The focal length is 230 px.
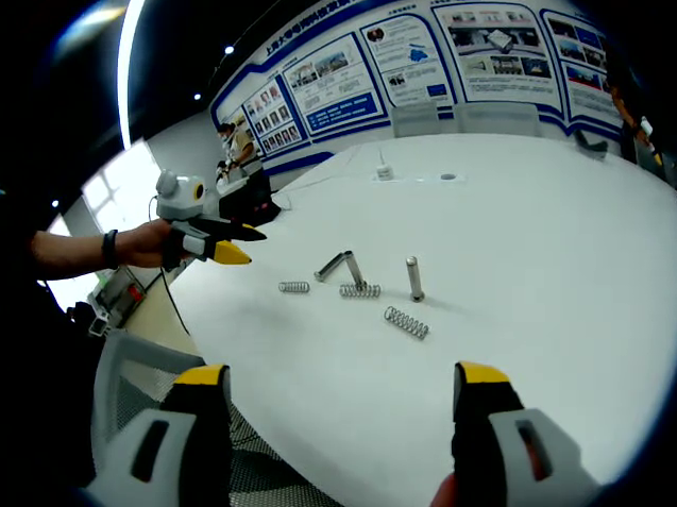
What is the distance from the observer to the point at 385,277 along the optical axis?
29.3 cm

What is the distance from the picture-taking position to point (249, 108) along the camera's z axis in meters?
2.893

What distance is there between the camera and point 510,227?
0.270 metres

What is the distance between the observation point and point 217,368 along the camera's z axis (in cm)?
9.0

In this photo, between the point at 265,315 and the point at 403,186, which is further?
the point at 403,186

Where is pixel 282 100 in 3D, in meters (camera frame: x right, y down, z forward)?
(-0.784, -2.122, 2.499)

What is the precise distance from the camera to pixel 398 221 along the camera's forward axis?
391 millimetres

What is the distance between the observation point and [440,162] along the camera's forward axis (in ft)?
1.873

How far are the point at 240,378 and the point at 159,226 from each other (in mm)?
238

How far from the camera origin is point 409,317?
22.7cm

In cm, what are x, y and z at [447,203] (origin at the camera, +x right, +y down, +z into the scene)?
(20.8, -9.7, 38.3)

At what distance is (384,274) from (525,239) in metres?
0.222

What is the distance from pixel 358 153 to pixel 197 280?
2.828 feet

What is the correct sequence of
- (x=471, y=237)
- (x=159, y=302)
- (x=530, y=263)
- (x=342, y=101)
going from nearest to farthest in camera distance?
(x=530, y=263), (x=471, y=237), (x=342, y=101), (x=159, y=302)

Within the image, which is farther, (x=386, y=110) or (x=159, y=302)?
(x=159, y=302)

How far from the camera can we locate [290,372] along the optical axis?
224 mm

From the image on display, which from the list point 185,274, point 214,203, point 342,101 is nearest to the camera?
point 185,274

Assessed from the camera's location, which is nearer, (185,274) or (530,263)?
(530,263)

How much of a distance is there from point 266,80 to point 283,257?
3265mm

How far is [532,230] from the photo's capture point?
0.806 feet

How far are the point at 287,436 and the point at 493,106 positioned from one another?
1.209 meters

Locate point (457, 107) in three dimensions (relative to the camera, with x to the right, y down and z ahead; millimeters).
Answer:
(540, -678, 761)

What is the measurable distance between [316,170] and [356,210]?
0.590m
